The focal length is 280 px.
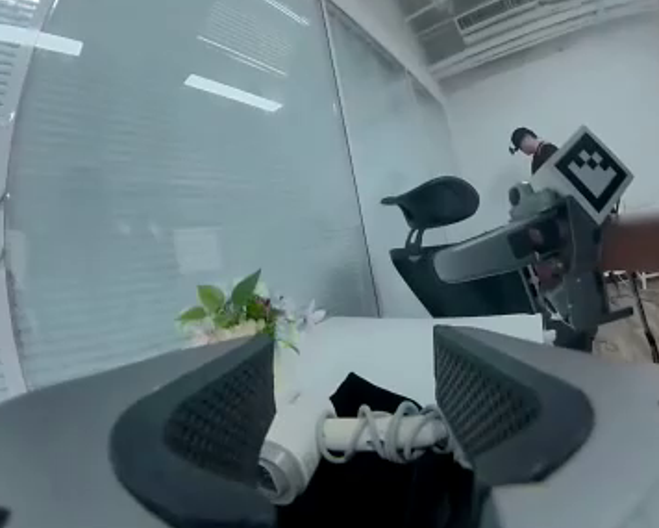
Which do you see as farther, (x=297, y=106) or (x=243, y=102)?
(x=297, y=106)

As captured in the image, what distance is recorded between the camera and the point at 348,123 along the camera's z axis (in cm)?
112.9

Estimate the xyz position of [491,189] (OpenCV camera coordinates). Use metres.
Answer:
(1.728, -0.724, 2.606)

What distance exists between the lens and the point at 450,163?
2.420m

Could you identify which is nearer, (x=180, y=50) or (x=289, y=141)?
(x=180, y=50)

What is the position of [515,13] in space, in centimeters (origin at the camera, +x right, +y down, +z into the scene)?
(180.9, -230.6, 162.3)

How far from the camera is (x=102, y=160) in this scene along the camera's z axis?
45.6cm

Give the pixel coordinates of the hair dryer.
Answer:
[293, 454]

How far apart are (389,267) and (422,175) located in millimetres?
875

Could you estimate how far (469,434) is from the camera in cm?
7.9

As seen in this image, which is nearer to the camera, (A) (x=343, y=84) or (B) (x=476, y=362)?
(B) (x=476, y=362)

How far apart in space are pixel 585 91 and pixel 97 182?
12.223ft

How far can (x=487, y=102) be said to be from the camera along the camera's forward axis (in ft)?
8.057

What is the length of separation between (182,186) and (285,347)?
1.395 ft

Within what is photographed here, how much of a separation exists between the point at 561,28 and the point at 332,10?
8.259 ft

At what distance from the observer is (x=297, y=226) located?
86.2 cm

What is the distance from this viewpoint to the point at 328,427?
276mm

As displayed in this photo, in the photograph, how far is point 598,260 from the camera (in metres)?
0.161
